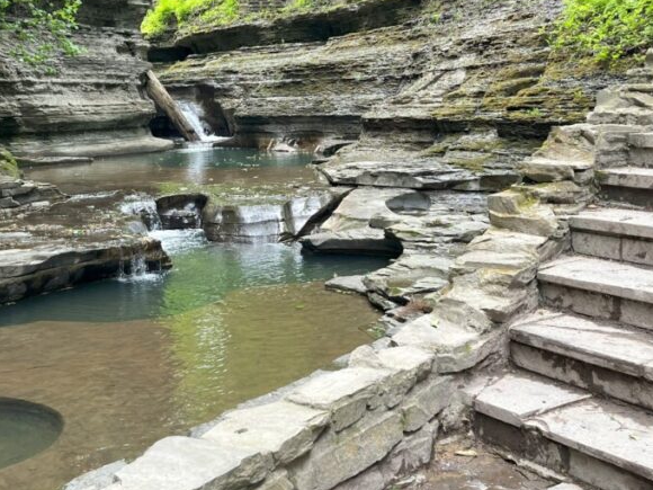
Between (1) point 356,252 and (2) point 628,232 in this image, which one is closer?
(2) point 628,232

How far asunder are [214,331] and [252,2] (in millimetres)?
19250

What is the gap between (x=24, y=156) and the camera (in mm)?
15874

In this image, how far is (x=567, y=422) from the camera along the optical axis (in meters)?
3.21

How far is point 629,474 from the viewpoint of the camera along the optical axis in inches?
114

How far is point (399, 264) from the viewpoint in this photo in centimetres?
814

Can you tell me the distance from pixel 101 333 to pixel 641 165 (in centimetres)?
496

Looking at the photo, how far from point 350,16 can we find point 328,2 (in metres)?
1.95

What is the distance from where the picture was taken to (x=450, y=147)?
12433 millimetres

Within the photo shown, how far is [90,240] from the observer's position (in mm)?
8542

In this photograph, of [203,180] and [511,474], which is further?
[203,180]

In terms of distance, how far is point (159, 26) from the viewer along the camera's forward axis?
26605 millimetres

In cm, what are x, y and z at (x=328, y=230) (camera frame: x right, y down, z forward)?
(1, -21, 988)

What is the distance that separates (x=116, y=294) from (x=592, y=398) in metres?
5.91

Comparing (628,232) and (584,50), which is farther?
(584,50)

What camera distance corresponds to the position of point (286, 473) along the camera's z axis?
8.59 feet

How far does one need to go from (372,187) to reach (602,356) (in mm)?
8239

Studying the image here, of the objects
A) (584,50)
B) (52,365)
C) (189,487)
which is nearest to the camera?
(189,487)

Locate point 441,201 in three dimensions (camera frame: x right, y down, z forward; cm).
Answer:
(182, -70, 1093)

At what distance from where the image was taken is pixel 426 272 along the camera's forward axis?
25.7 feet

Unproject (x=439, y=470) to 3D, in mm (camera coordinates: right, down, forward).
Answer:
(535, 1076, 3290)

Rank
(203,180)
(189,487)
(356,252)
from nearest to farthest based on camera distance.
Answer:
(189,487), (356,252), (203,180)

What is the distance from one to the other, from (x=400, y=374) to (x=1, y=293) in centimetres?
571
